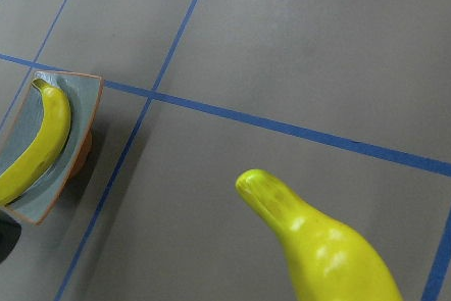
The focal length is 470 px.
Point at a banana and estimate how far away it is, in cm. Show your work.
Position in the image: (41, 154)
Edge pixels: (15, 198), (58, 88)
Span in pixels = √((58 − 15)² + (198 − 88)²) = 118 px
Real span ≈ 16.6 cm
Depth = focal length × real span / span in pixels = 470 × 16.6 / 118 = 66.1 cm
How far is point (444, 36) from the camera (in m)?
0.407
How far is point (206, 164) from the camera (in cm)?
52.8
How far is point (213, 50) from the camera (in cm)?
60.1
